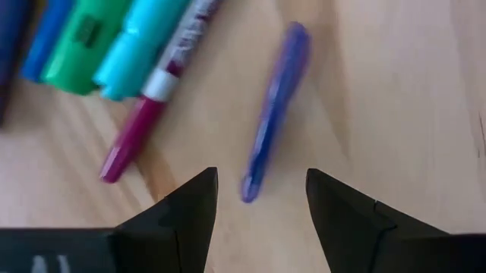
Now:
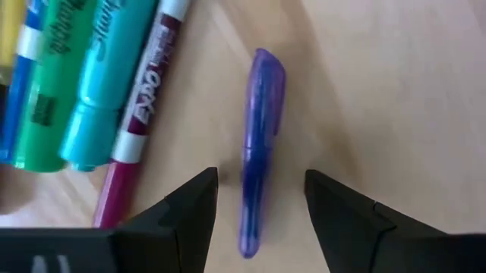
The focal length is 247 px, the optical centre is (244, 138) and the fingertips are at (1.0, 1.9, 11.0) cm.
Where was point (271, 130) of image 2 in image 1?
[290, 94]
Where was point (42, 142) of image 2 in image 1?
[79, 64]
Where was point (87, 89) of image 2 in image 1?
[135, 20]
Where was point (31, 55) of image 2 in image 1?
out of view
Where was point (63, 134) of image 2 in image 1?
[102, 59]
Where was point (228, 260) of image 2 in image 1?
[228, 203]
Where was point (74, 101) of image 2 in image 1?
[118, 28]
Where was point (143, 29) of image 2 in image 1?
out of view
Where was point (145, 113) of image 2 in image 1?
[186, 57]
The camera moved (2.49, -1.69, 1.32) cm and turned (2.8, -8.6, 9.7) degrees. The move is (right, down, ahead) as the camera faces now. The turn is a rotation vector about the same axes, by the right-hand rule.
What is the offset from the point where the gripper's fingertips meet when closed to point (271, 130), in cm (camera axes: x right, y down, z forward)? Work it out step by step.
Match in image 1: (290, 94)
Lens distortion: small
Corrected for the turn = (290, 94) rotated by (-2.8, 8.6, -9.7) degrees = (322, 94)
Disparity in x = 322 − 271 = 51 px
Pixels from centre = 322 − 244 = 78 px
Depth = (focal length × move right − pixels from centre × move ahead) / disparity = (247 × 2.49 − 78 × 1.32) / 51 = (615.03 − 102.96) / 51 = 512.07 / 51 = 10.0 cm
Right of the camera = (x − centre x) × depth / focal length = (271 − 244) × 10.0 / 247 = 1.1 cm
Down from the camera = (y − centre y) × depth / focal length = (130 − 138) × 10.0 / 247 = -0.3 cm
Offset = (right, down, depth) − fingertips = (1.1, -0.3, 10.0) − (1.0, 1.9, 11.0) = (0.1, -2.2, -1.0) cm
Would the fingertips close on that exact spot? no
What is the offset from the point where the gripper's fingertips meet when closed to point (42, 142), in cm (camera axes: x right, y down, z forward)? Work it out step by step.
Match in image 1: (79, 64)
Lens distortion: small
Corrected for the turn = (79, 64) rotated by (-2.8, 8.6, -9.7) degrees = (121, 106)
Disparity in x = 121 − 42 = 79 px
Pixels from centre = 121 − 244 = -123 px
Depth = (focal length × move right − pixels from centre × move ahead) / disparity = (247 × 2.49 − (-123) × 1.32) / 79 = (615.03 − (-162.36)) / 79 = 777.39 / 79 = 9.8 cm
Right of the camera ≈ -8.2 cm
Down from the camera ≈ 0.2 cm
Offset = (right, down, depth) − fingertips = (-8.2, 0.2, 9.8) − (1.0, 1.9, 11.0) = (-9.2, -1.7, -1.2) cm
Would the fingertips close on that exact spot? no
